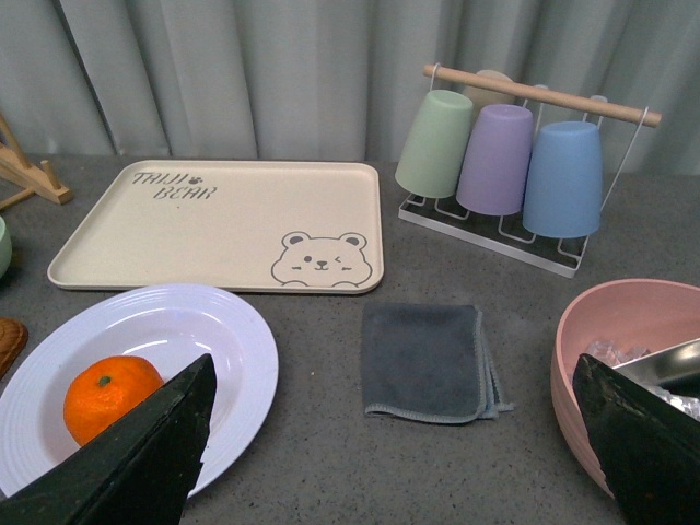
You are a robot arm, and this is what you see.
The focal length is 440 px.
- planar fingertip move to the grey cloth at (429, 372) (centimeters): 6.3 right, 21.0 down
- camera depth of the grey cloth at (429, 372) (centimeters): 39.5
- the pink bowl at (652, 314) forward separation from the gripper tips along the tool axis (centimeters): 22.6
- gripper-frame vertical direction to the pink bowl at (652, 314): down
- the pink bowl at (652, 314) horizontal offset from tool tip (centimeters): 25.1 right
